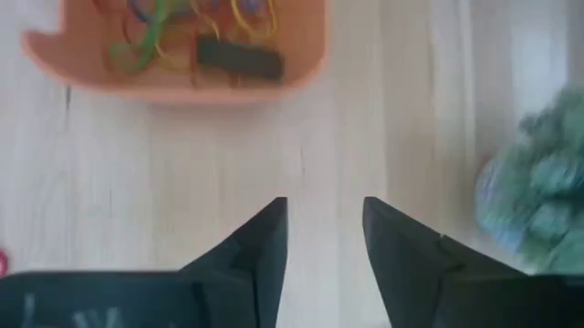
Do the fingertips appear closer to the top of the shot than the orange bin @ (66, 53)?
no
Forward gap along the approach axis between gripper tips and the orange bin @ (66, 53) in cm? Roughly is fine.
6 centimetres
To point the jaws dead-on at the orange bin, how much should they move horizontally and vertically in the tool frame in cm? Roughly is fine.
left by 12 centimetres / up by 6 centimetres
